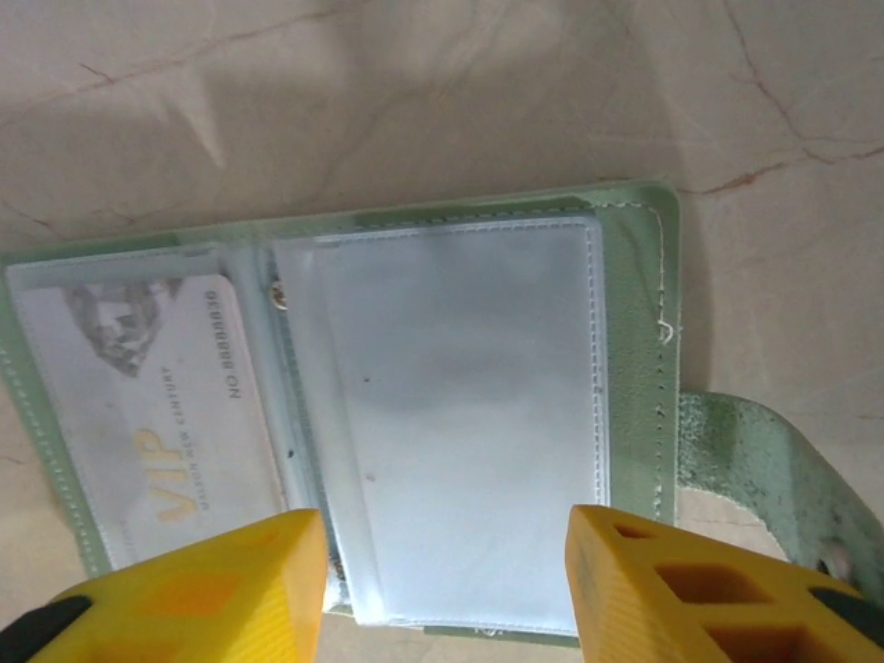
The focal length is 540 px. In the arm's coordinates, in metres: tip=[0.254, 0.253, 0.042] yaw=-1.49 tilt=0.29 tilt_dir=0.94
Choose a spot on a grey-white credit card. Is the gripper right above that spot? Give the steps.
Grey-white credit card: pixel (145, 365)
Going straight down, the gripper lands at: (466, 471)
Gap right in the image: about -0.074 m
Gap up in the image: about 0.021 m
Image right, in the arm's axes = (cos(yaw), sin(yaw)) = (cos(-1.49), sin(-1.49)) = (0.081, -0.997)
Image up, in the arm's axes = (-sin(yaw), cos(yaw)) = (0.997, 0.081)
Move = gap right * image right + gap up * image up = -0.074 * (0.081, -0.997) + 0.021 * (0.997, 0.081) = (0.015, 0.075) m
Goal = tip + move = (0.254, 0.253) + (0.015, 0.075) = (0.269, 0.328) m
Length of the move = sqrt(0.015^2 + 0.075^2) = 0.076 m
Lined up (within 0.02 m)? 0.076 >= 0.02, so no
